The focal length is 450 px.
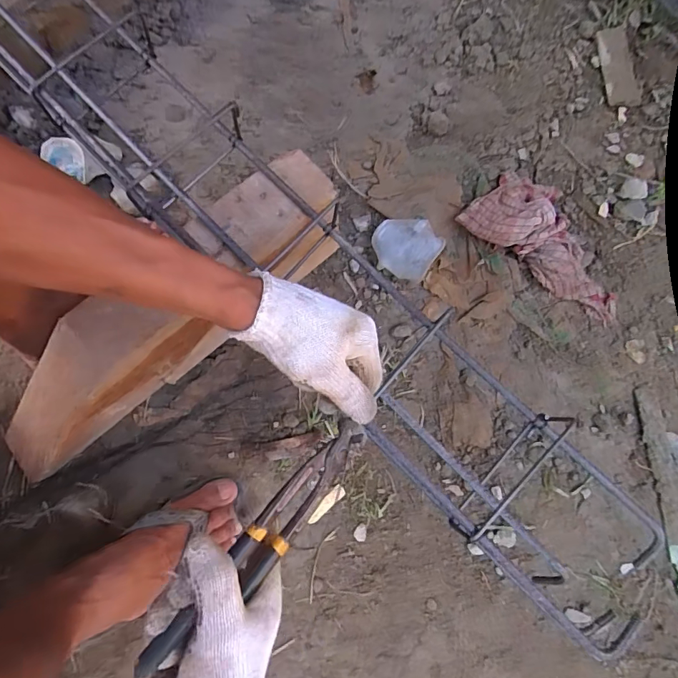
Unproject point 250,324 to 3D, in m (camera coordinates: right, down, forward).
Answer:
(-0.063, -0.010, 0.322)

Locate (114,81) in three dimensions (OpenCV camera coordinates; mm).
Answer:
(-349, -402, 706)

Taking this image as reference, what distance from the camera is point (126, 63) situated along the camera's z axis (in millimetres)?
703

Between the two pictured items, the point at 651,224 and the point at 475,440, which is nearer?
the point at 475,440

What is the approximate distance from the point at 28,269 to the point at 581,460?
0.486 m

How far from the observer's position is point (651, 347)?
24.67 inches

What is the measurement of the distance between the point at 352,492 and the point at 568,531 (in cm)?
27.2

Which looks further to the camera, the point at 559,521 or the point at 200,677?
the point at 559,521

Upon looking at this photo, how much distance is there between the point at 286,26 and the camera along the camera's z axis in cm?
74.7

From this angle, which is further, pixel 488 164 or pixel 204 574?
pixel 488 164

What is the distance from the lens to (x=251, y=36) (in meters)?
0.739

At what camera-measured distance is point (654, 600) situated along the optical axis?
1.794ft

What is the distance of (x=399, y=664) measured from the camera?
516 millimetres

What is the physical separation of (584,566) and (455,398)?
251 mm

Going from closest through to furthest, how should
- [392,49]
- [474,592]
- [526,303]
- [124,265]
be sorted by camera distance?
[124,265], [474,592], [526,303], [392,49]

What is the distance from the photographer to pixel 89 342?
0.457 m

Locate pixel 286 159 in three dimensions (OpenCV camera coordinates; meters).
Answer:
(-0.059, -0.202, 0.510)

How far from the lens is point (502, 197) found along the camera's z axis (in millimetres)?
627

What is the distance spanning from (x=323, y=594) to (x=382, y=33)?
82.9cm

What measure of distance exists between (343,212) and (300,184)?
0.527ft

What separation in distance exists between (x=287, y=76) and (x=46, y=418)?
1.992 feet

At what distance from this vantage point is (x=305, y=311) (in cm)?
33.4

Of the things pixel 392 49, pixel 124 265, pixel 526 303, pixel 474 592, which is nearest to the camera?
pixel 124 265
